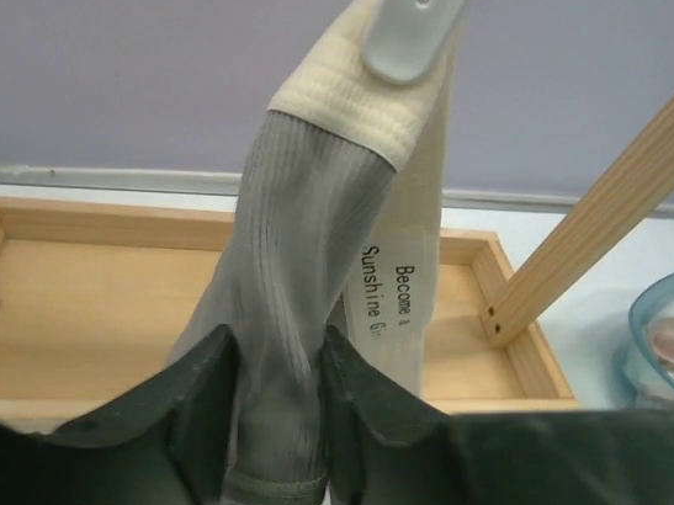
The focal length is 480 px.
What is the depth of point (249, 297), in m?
0.120
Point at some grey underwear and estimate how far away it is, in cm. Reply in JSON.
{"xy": [292, 260], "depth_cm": 11.8}
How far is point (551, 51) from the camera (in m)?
0.571
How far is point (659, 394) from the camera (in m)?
0.461
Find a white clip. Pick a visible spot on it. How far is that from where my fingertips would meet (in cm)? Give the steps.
Where the fingertips would meet: pixel (276, 331), depth ≈ 14.9 cm
White clip: pixel (415, 26), depth ≈ 10.5 cm
Forward = object depth − fingertip depth = 10.5 − 14.9 = -4.4 cm
Right of the fingertips ≈ 3.2 cm
Down from the fingertips ≈ -7.2 cm
Total distance = √(forward² + right² + down²) = √((-4.4)² + 3.2² + (-7.2)²) = 9.0 cm
